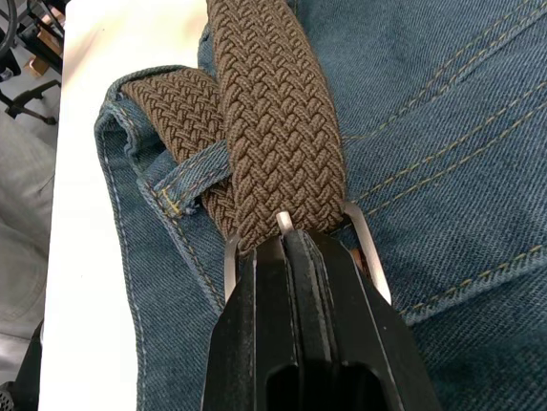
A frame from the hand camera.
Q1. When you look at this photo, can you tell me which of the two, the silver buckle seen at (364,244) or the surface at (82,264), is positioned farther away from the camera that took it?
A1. the surface at (82,264)

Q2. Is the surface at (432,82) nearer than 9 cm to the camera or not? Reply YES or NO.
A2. NO

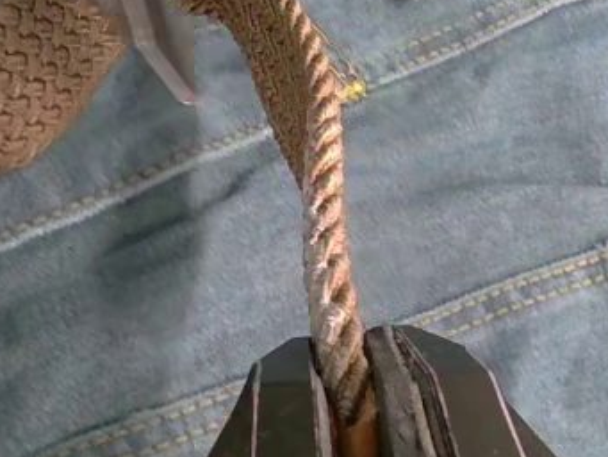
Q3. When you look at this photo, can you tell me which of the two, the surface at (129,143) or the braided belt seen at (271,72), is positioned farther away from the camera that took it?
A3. the surface at (129,143)

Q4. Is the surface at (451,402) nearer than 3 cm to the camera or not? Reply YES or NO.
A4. NO

